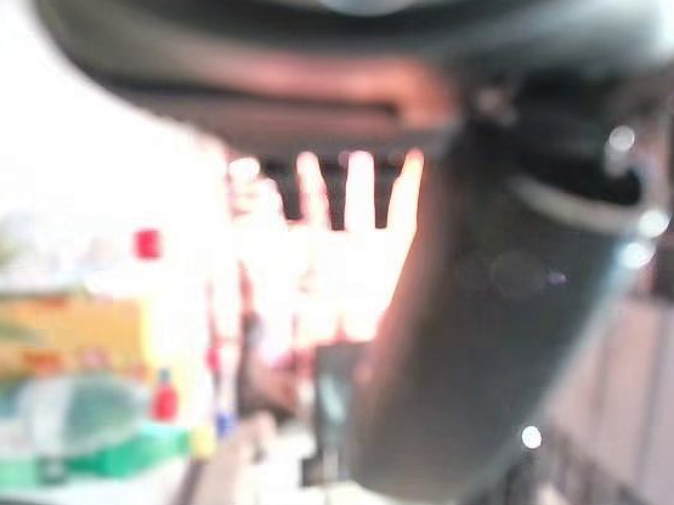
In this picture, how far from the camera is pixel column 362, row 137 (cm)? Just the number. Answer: 6.6
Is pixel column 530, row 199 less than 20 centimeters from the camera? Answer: yes
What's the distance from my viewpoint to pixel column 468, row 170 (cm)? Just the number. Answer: 8.3
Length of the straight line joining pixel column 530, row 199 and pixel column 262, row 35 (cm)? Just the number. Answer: 6.4
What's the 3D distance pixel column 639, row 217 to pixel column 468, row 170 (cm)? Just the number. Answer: 3.5
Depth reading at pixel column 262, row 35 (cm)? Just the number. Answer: 7.2
